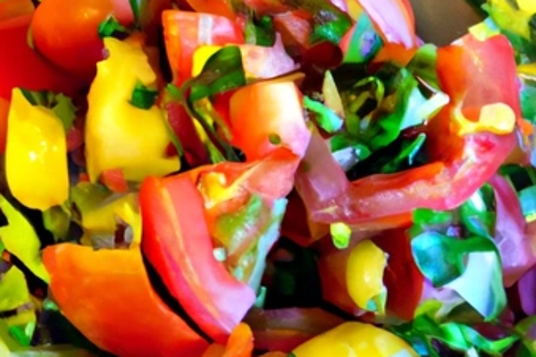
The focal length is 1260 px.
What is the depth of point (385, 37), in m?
0.268
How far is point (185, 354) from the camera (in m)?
0.262
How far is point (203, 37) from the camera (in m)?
0.263
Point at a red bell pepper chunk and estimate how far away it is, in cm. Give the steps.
Position in the image: (445, 147)
Opposite edges: (315, 221), (516, 75)
Size in the image = sqrt((516 - 315)^2 + (221 - 75)^2) = 248 px
Real size: about 5.2 cm
Distance = focal length * real size / size in the image = 1260 * 5.2 / 248 = 26.4 cm
